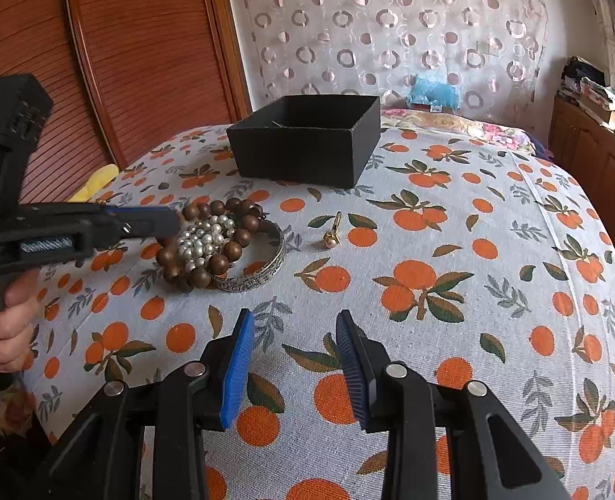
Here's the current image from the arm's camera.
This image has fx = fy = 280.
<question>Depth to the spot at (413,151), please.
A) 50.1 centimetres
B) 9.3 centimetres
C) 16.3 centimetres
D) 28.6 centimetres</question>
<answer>D</answer>
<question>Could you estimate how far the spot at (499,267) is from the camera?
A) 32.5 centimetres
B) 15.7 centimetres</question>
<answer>B</answer>
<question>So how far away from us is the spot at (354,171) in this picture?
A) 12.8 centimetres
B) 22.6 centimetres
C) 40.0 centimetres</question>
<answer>B</answer>
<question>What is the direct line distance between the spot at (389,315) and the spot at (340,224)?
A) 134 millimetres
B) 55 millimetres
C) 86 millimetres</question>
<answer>C</answer>
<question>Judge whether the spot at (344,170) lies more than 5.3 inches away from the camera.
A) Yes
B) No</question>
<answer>A</answer>
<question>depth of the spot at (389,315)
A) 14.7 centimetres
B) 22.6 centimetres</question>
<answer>A</answer>
